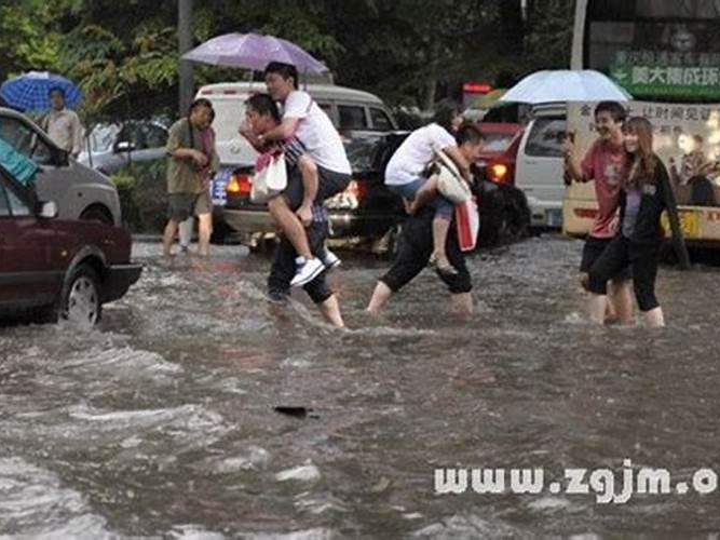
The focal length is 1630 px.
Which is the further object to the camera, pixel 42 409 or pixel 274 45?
pixel 274 45

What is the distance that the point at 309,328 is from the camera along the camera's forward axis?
36.9 ft

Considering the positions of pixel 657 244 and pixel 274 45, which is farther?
pixel 274 45

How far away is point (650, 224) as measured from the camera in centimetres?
1096

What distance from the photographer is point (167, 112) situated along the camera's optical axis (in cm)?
2663

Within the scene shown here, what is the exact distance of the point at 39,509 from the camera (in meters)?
6.31

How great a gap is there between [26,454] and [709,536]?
3.05 metres

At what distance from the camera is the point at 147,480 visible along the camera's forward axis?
6.79m

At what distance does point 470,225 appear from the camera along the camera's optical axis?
1224cm

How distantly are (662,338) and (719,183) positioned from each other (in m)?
6.85

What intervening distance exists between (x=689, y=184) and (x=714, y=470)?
10906 mm

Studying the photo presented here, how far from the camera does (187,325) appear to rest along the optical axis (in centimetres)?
1211

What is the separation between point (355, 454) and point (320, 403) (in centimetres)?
126

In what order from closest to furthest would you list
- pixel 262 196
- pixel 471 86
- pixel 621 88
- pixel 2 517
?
pixel 2 517 < pixel 262 196 < pixel 621 88 < pixel 471 86

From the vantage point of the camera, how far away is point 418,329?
11.6m

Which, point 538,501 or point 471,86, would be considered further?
point 471,86

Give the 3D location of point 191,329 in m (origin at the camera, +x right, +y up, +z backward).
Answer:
(-1.22, -0.43, -11.80)

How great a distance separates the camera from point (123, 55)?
26.2 metres

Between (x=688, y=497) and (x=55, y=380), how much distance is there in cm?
403

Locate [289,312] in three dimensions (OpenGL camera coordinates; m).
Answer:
(-0.51, -0.31, -11.72)

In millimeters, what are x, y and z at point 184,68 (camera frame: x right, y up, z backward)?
(-2359, 2700, -21826)

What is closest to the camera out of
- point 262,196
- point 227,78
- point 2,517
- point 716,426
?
point 2,517

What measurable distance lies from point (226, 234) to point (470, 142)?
9221mm
